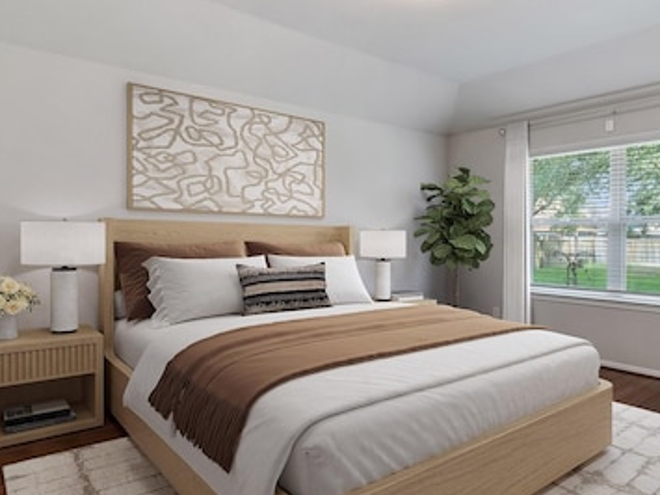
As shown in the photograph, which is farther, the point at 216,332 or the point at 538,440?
the point at 216,332

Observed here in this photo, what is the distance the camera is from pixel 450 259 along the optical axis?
4.67 metres

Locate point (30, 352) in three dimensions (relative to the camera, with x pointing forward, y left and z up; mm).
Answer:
(2642, 1603, -562)

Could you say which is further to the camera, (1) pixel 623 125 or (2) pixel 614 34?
(1) pixel 623 125

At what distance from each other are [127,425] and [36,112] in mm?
1973

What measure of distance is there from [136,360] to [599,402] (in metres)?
2.37

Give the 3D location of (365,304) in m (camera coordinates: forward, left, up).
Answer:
(3.38, -0.26, -0.40)

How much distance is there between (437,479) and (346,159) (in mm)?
3339

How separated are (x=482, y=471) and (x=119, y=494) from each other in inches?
60.1

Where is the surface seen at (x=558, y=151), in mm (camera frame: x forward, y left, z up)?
(4464, -2169, 909)

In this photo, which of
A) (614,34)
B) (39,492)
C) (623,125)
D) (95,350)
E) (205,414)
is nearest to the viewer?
(205,414)

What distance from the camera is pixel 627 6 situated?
297 cm

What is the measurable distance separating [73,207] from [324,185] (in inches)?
79.4

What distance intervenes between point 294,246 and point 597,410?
232 cm

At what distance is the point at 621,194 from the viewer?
13.7 ft

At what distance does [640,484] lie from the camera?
84.7 inches

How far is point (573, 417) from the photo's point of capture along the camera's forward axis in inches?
84.9

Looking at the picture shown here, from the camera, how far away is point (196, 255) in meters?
3.24

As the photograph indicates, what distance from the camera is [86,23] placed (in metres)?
2.98

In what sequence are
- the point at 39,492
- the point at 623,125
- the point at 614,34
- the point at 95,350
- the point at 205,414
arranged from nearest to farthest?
the point at 205,414
the point at 39,492
the point at 95,350
the point at 614,34
the point at 623,125

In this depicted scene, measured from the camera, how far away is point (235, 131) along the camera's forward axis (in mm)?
3783

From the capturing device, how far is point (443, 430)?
166 cm

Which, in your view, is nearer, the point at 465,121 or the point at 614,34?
the point at 614,34
